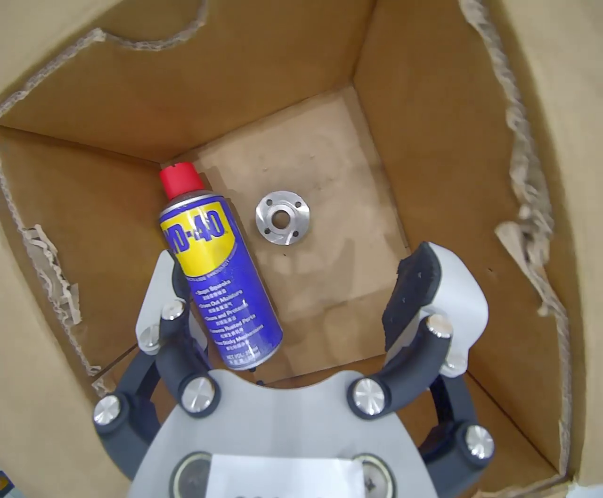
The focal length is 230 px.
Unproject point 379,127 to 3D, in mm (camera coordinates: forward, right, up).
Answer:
(193, 75, 101)

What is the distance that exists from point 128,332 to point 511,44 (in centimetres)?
24.0

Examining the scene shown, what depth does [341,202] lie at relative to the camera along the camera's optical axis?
23.5 centimetres

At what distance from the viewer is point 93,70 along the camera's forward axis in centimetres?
10.1

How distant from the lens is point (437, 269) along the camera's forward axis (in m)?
0.080

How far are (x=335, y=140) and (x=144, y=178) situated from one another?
19.1 cm

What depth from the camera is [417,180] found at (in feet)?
0.550

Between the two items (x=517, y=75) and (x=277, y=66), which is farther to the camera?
(x=277, y=66)

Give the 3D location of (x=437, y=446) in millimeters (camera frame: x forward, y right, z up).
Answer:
(61, 43, -61)

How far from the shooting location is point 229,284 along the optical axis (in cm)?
19.6

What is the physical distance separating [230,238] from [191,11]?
0.491 ft

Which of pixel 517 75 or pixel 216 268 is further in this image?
pixel 216 268

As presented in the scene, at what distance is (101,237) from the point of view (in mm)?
148

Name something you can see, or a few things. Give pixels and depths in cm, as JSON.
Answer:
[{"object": "flange", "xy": [283, 218], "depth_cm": 24.1}, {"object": "spray can", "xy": [219, 273], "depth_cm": 19.3}, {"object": "box walls", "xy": [424, 118], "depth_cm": 12.8}]

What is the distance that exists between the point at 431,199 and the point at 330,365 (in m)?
0.216

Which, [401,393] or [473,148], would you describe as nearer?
[401,393]

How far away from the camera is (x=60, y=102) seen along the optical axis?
0.360 feet

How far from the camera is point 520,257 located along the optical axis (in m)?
0.092
